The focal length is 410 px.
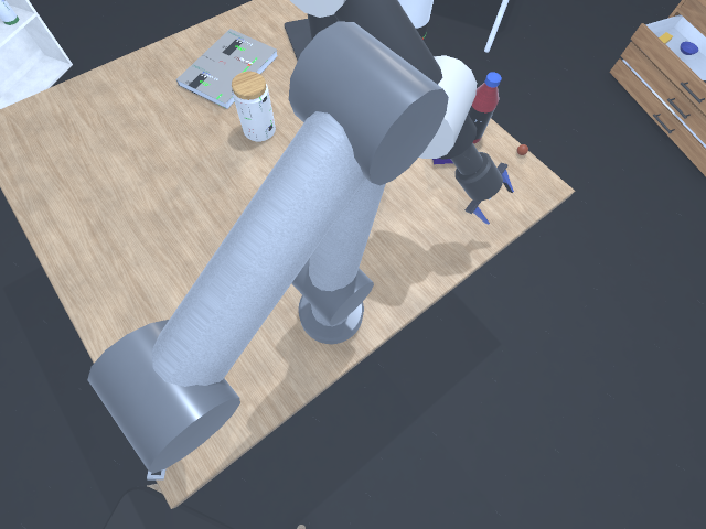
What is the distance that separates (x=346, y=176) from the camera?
0.34 m

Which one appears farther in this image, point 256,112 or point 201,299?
point 256,112

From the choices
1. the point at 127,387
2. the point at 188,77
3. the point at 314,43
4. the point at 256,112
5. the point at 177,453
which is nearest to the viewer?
the point at 314,43

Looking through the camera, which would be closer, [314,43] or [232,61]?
[314,43]

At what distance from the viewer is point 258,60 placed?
1.06 metres

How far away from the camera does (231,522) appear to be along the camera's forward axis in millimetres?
1312

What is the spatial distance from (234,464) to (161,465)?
1152mm

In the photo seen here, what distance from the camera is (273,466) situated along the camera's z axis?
1382mm

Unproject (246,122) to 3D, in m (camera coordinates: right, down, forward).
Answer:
(-0.239, -0.318, 0.915)

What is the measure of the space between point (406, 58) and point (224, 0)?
7.733ft

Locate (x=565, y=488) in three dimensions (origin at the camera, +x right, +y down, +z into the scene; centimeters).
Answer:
(72.3, 76.4, 138.8)

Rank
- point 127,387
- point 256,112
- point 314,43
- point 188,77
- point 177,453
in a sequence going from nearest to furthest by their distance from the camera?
point 314,43, point 127,387, point 177,453, point 256,112, point 188,77

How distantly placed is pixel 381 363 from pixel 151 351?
1.24 metres

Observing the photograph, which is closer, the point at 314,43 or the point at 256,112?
the point at 314,43

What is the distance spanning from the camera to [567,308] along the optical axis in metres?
1.66

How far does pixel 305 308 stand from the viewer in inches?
30.38

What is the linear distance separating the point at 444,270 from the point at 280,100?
592 mm

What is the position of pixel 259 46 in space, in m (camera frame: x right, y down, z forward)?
(-0.246, -0.575, 1.077)

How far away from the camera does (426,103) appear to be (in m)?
0.32

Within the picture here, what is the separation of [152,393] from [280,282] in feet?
0.47

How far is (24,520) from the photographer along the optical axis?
129.4 centimetres

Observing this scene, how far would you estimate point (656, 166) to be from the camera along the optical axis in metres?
1.97

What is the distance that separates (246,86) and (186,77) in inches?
10.87
